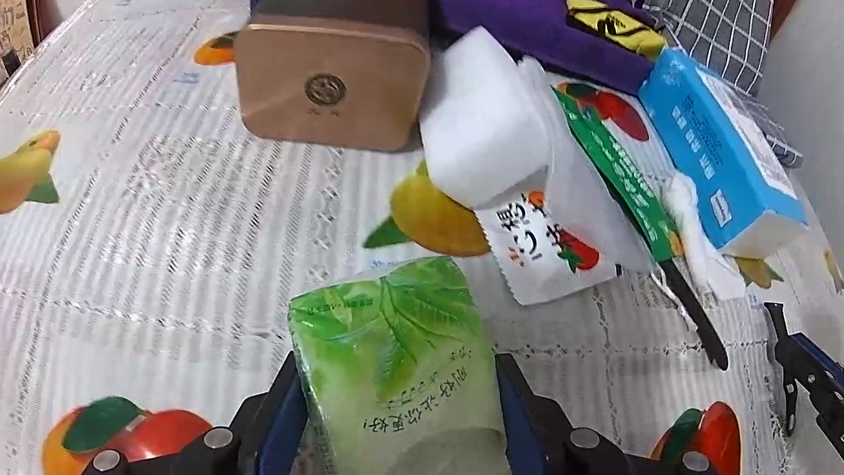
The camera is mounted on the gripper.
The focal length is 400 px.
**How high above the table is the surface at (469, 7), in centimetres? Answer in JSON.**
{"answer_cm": 3.4}

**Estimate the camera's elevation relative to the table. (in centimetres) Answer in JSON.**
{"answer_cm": 13.7}

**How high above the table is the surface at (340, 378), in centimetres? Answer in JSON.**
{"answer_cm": 3.4}

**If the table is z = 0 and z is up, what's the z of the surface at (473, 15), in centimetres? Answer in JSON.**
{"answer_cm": 2.9}

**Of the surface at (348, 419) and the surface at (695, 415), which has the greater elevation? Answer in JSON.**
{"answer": "surface at (348, 419)"}

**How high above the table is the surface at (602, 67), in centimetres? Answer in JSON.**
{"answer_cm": 1.8}

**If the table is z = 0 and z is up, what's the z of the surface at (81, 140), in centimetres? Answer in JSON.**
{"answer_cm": 0.0}

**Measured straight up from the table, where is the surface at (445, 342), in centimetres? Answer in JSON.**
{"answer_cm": 3.5}

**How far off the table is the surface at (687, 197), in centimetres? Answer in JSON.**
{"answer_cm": 1.6}

